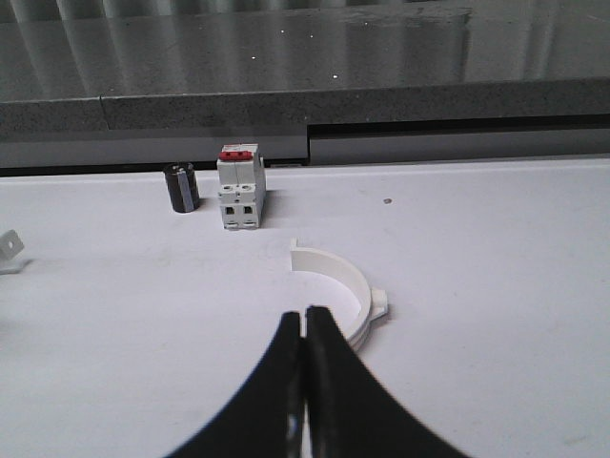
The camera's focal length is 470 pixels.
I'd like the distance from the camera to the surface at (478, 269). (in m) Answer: 0.387 metres.
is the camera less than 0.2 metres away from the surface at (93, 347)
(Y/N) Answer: N.
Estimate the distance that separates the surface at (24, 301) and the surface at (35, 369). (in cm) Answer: 8.5 centimetres.
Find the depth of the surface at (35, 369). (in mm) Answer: 325 millimetres.
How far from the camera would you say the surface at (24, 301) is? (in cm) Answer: 38.8 centimetres.
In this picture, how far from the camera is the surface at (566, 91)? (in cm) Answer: 49.7 centimetres.
